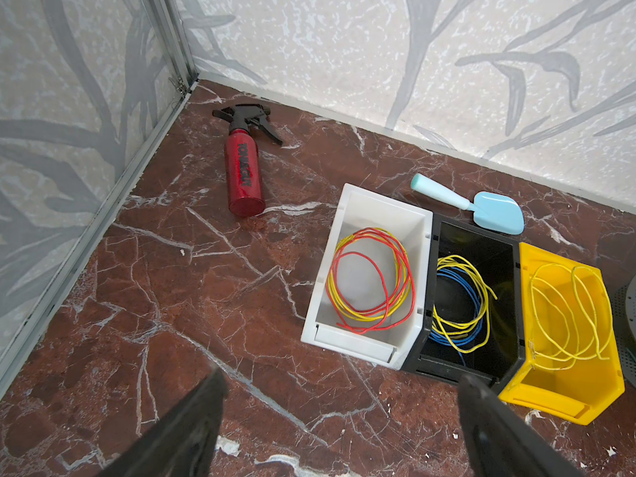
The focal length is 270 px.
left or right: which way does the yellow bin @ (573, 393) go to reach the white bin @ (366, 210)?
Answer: left
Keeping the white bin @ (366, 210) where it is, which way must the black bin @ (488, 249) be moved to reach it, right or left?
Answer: left
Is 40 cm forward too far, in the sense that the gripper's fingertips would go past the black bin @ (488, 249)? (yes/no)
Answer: yes
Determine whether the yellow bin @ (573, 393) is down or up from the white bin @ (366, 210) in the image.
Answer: down
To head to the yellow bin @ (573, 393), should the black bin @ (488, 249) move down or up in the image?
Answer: down
